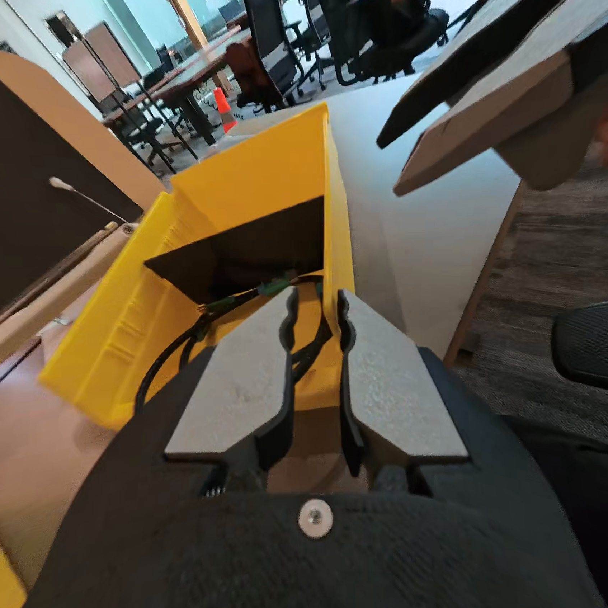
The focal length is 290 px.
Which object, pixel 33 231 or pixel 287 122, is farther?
pixel 33 231

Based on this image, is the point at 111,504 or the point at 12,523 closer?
the point at 111,504

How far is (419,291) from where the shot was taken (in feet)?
0.788

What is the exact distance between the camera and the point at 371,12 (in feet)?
5.054

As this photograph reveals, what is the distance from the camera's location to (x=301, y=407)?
0.596 feet

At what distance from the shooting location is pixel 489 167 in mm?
297

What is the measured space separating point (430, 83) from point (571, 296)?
1110mm

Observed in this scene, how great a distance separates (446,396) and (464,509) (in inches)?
1.11

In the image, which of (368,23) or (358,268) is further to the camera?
(368,23)

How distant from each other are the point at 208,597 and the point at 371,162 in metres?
0.450

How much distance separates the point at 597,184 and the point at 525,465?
1633mm

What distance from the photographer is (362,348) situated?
3.62 inches

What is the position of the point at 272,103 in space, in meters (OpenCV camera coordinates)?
(-0.255, -1.706, 2.574)

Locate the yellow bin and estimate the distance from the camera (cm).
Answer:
(262, 181), 37.1 cm

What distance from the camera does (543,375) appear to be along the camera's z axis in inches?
31.30

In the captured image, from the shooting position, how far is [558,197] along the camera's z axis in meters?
1.160

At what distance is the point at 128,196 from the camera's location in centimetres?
38.4

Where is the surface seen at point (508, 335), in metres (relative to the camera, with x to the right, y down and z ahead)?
(0.676, 0.106, 0.908)
